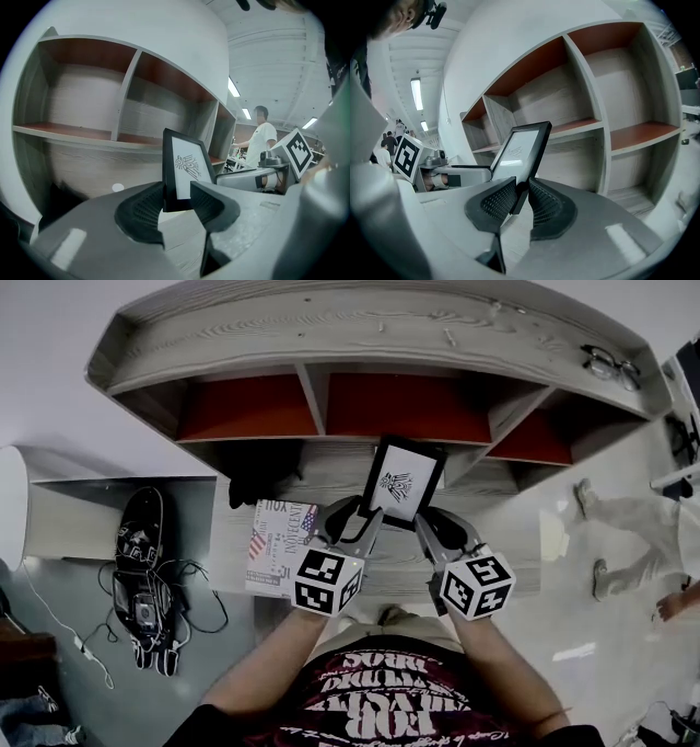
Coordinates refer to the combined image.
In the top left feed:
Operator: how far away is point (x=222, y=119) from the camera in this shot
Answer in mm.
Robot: 499 millimetres.
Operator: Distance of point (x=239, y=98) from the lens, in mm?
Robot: 2399 millimetres.
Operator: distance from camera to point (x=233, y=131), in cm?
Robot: 44.3 centimetres.
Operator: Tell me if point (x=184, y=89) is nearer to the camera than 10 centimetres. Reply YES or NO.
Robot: NO.
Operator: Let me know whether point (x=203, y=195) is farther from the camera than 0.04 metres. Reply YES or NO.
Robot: YES.
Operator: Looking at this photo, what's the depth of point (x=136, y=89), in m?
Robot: 0.240 metres.
